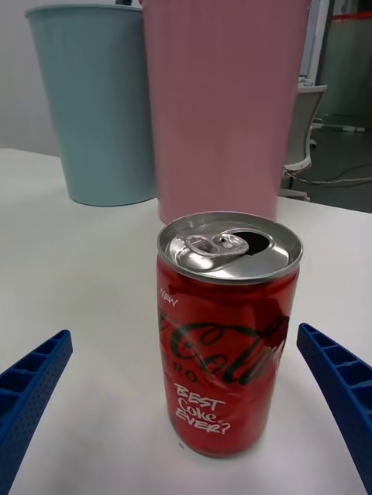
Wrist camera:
(1) What's the can's width?
Solution: 4.8 cm
(2) From the camera's point of view, which is nearer: the can or the pink bin at [222, 95]?
Solution: the can
(3) From end to end, how long is the can?
Solution: 10.9 cm
(4) Give me the range from the camera to the light blue bin at [94, 74].
Solution: 33.5 cm
